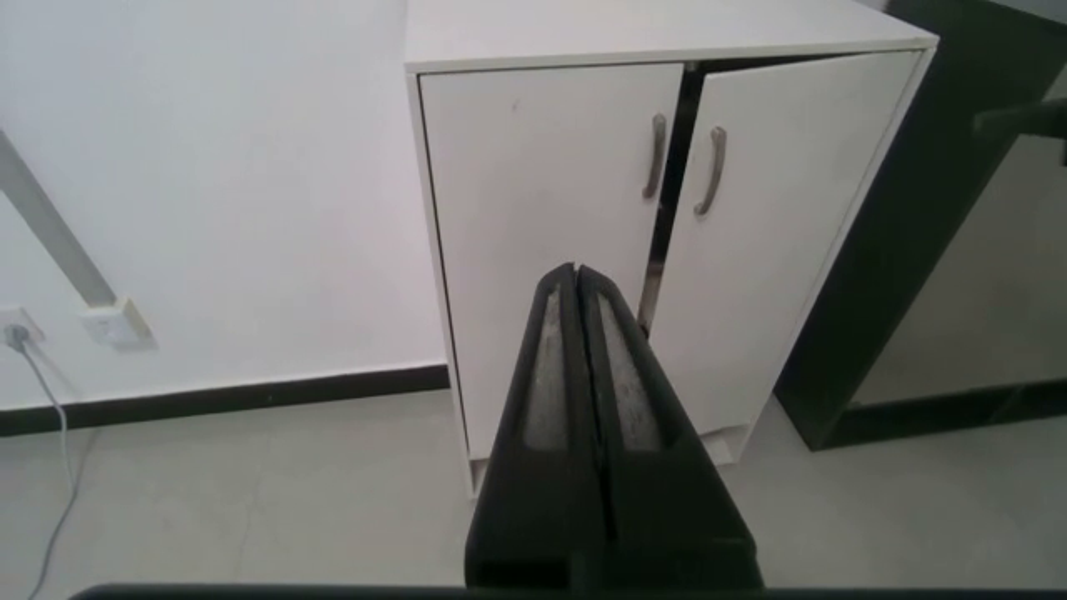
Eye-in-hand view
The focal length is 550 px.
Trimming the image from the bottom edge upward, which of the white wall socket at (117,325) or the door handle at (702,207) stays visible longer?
the door handle
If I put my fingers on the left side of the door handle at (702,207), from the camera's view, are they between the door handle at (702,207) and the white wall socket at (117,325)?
yes
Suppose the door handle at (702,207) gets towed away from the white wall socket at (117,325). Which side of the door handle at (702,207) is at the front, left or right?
right
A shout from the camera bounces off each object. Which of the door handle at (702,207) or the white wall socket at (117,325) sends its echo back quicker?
the door handle
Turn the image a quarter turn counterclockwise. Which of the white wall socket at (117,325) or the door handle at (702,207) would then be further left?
the door handle
